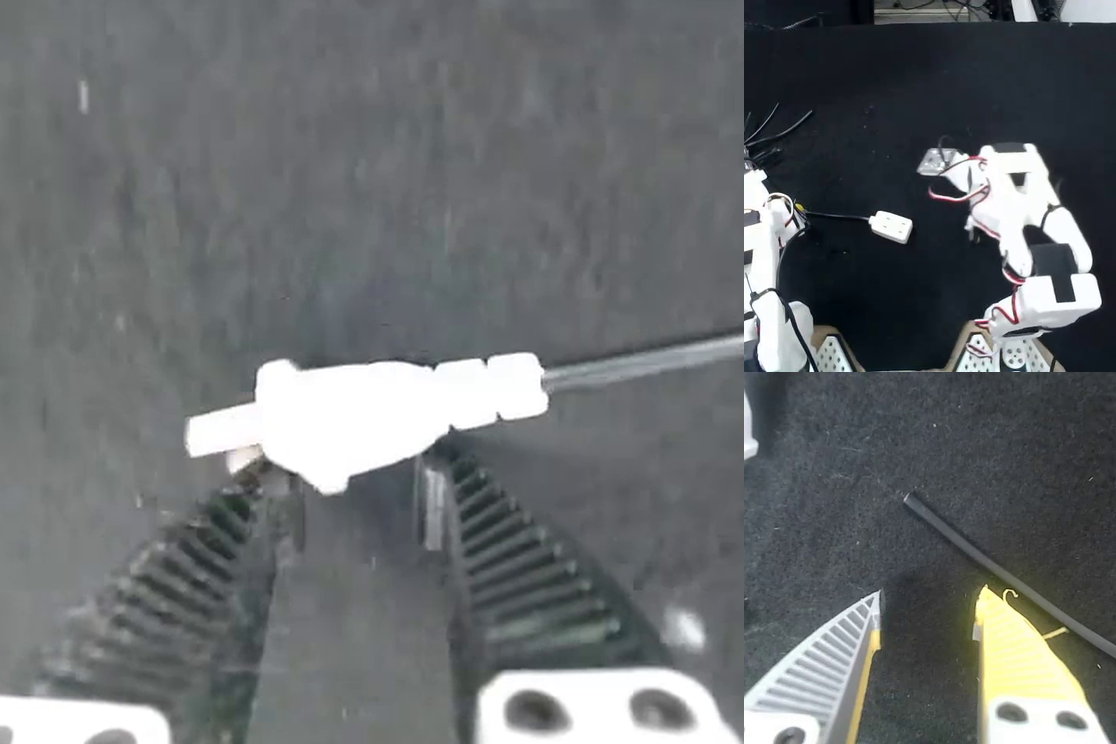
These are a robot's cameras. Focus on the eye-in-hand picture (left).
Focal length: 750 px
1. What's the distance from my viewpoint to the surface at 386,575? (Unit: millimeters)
137
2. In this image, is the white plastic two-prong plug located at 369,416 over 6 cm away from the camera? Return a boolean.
True
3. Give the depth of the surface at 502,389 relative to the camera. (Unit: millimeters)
112
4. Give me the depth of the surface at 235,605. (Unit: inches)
3.7
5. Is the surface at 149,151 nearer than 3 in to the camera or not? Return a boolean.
False
